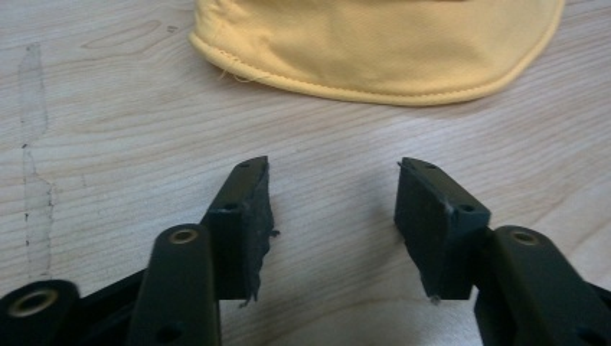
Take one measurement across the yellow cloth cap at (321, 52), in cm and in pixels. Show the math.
Real size ≈ 14.7 cm
Edges: (202, 52), (539, 52)
Size in the image = 539 − 202 = 337 px
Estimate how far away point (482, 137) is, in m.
0.125
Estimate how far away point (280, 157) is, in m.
0.121
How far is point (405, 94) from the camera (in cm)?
12.6
